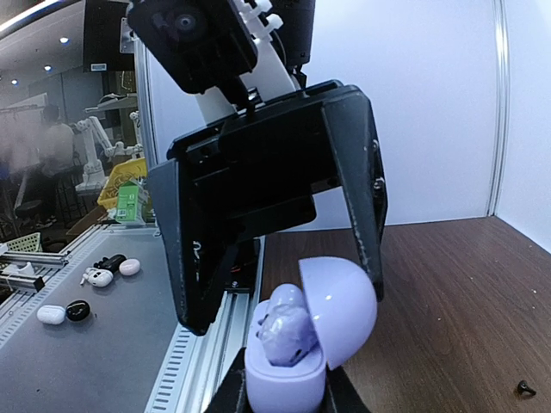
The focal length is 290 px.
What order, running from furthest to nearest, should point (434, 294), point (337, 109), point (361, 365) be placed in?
point (434, 294)
point (361, 365)
point (337, 109)

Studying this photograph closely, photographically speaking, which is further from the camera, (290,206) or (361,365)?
(361,365)

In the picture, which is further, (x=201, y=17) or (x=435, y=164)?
(x=435, y=164)

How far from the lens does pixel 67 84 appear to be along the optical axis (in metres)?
2.12

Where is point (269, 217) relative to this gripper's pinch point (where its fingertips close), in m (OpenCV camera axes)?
(-0.007, -0.048, 0.072)

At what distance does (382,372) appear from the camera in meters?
0.32

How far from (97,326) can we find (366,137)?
1.692 feet

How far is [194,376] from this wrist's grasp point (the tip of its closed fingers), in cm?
31.1

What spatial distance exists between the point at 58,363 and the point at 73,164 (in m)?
2.82

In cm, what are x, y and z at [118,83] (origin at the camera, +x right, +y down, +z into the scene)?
(-50.0, -37.5, 75.8)

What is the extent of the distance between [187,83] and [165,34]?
2.5cm

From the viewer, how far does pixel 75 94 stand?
216.4 cm

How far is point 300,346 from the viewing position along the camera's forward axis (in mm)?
63

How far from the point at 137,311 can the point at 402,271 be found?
504 millimetres

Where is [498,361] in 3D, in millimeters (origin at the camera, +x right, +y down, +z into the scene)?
(304, 219, 285)

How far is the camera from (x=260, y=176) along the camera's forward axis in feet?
0.50

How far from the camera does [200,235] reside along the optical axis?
137 mm

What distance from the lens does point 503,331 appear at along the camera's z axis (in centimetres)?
33.3

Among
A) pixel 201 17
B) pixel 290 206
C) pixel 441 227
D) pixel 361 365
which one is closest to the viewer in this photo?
pixel 201 17

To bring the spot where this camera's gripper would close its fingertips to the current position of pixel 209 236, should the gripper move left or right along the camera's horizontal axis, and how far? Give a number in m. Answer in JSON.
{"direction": "left", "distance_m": 0.037}

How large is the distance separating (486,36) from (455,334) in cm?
81.0

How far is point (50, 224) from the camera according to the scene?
8.838ft

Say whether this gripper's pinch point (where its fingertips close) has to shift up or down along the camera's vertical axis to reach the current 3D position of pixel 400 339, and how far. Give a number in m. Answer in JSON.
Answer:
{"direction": "down", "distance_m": 0.142}

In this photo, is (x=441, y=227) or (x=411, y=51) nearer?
(x=411, y=51)

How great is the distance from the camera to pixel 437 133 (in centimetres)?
71.0

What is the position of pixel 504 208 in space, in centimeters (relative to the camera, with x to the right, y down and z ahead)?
(70.3, 1.2, 72.3)

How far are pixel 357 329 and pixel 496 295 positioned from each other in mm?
531
